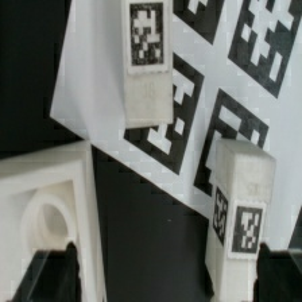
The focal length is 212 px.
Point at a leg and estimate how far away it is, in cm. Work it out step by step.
Pixel: (240, 196)
Opposite edges: (211, 218), (264, 224)
Size in the image = √((264 - 211)² + (224 - 218)²) = 53 px
Physical size ≈ 3.8 cm
Depth = focal length · physical size / size in the image = 212 · 3.8 / 53 = 15.2 cm
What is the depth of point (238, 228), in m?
0.150
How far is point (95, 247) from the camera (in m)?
0.151
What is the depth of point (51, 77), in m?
0.150
